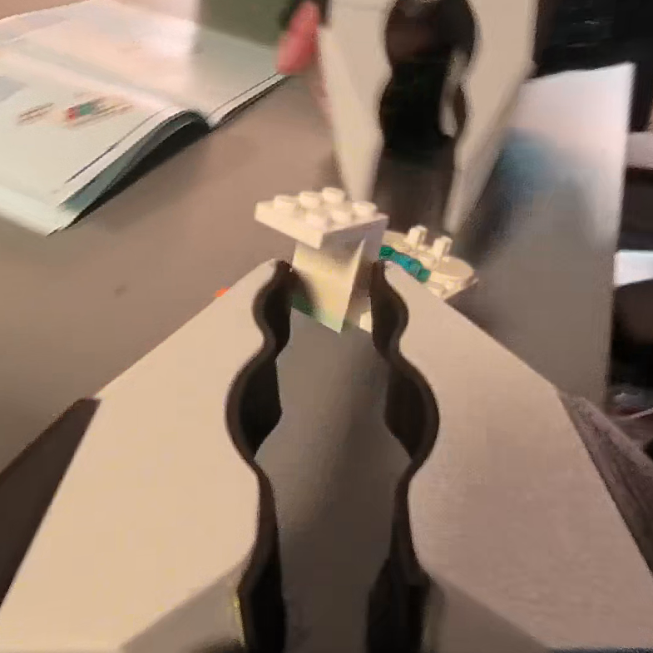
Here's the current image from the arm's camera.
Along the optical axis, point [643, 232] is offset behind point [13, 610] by 89.4 centimetres.
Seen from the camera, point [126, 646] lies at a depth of 6.4 centimetres.
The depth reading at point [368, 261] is 13.9 centimetres.
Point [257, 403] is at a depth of 10.0 centimetres.
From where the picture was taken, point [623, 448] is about 8.6 centimetres away.
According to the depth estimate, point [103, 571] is 7.1 centimetres from the camera.
